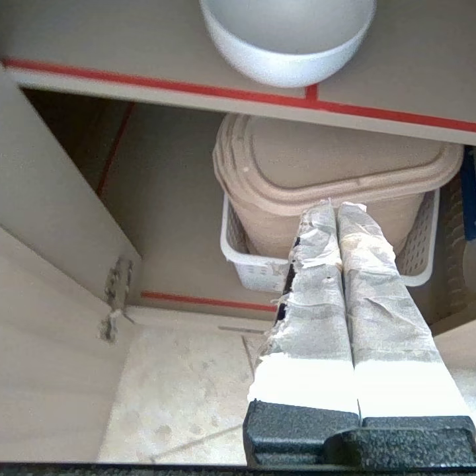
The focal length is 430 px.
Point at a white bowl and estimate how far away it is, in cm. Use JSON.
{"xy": [288, 40], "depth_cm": 32.5}
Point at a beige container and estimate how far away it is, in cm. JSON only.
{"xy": [288, 164], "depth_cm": 41.7}
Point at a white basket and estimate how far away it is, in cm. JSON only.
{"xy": [259, 265], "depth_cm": 51.1}
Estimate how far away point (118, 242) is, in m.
0.587
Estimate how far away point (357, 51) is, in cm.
34.6
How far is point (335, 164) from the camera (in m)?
0.418
